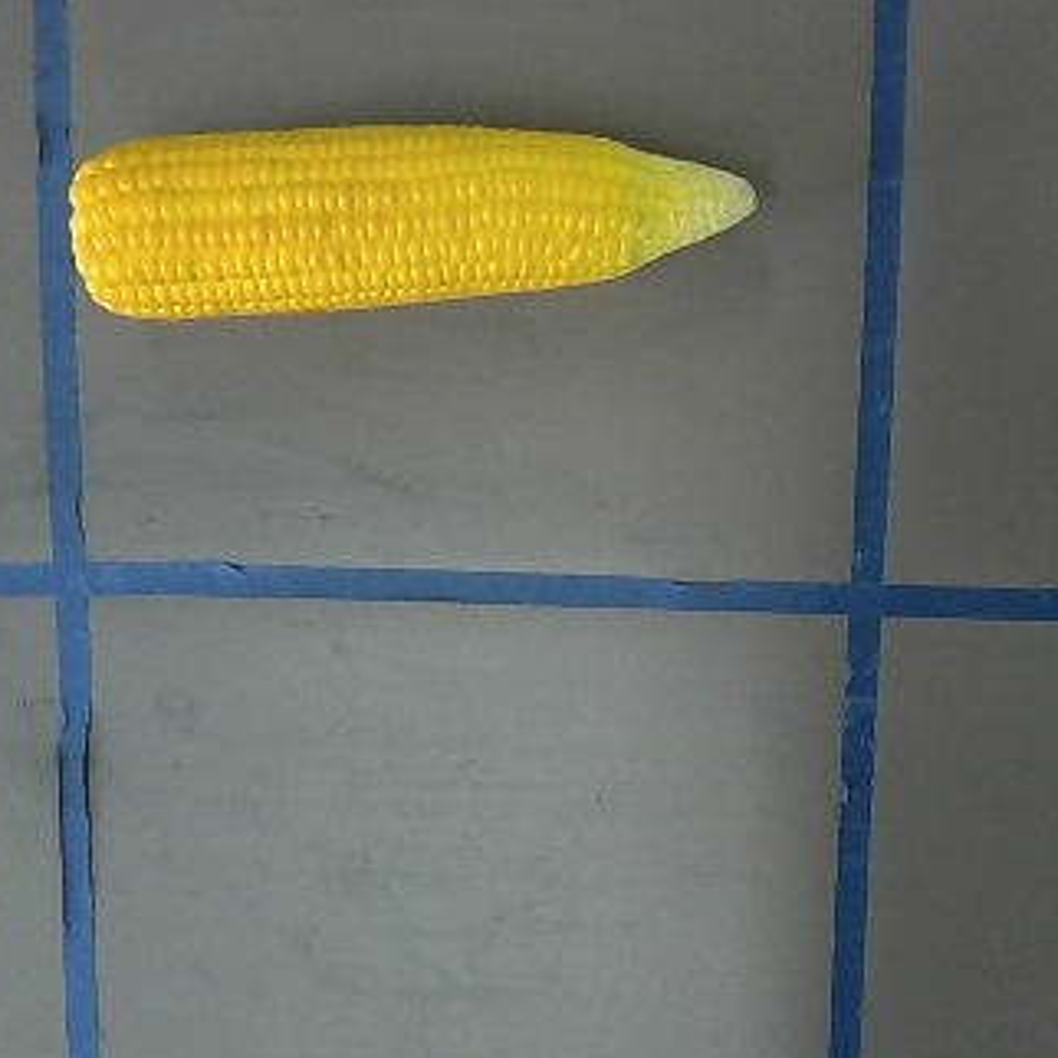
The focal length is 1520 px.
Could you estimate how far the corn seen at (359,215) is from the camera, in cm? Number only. 39.9
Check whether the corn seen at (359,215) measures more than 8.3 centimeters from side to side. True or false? False
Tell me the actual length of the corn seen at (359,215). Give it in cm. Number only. 18.2
